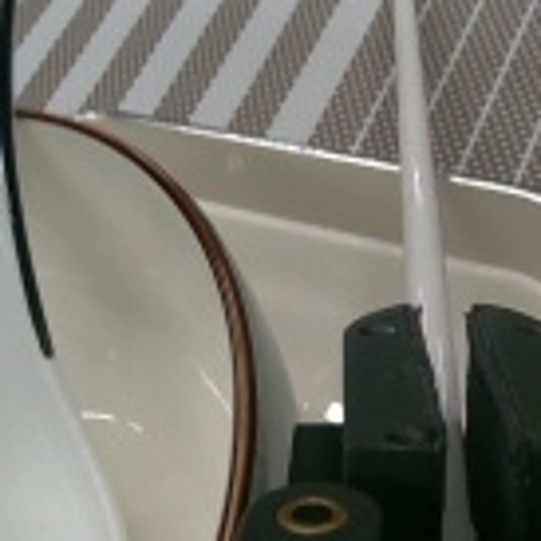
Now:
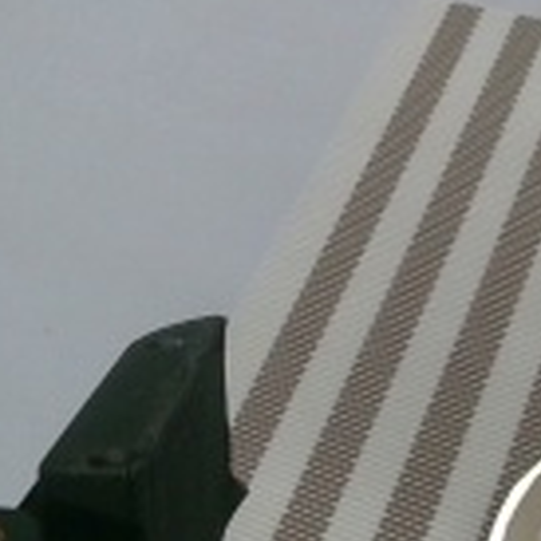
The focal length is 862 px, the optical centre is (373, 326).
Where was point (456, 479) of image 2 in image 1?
out of view
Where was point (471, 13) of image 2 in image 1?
out of view
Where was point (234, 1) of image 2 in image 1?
out of view
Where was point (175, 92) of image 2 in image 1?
out of view
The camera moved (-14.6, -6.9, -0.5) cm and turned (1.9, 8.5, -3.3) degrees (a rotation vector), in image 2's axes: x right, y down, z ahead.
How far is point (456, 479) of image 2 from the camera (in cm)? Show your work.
In image 1: out of view, so can't triangulate
Depth by eye ≈ 20.6 cm
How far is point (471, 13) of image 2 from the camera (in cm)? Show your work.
In image 1: out of view, so can't triangulate
Depth by eye ≈ 28.3 cm
